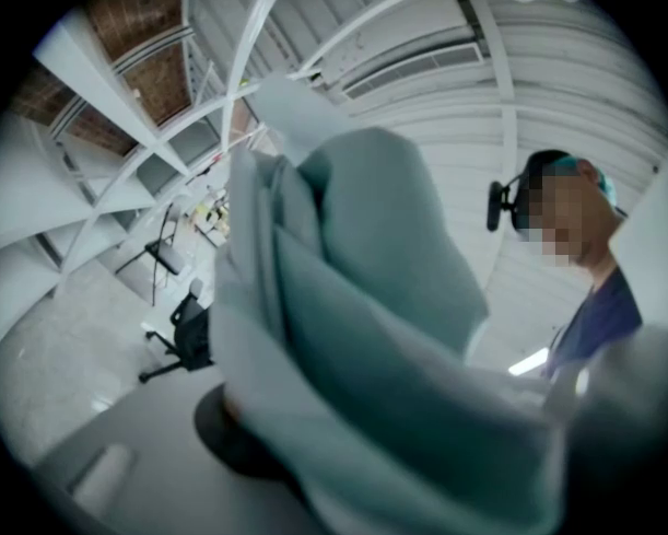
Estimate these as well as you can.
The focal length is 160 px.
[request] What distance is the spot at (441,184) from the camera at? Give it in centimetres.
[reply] 141.8 centimetres
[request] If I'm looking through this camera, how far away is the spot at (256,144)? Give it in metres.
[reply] 3.095 metres
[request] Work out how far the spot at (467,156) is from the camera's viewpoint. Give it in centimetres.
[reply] 104.5 centimetres
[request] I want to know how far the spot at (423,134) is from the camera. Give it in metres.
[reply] 1.186 metres
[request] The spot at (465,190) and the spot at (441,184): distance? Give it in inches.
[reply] 10.0 inches
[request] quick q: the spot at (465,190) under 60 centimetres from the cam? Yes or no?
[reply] no
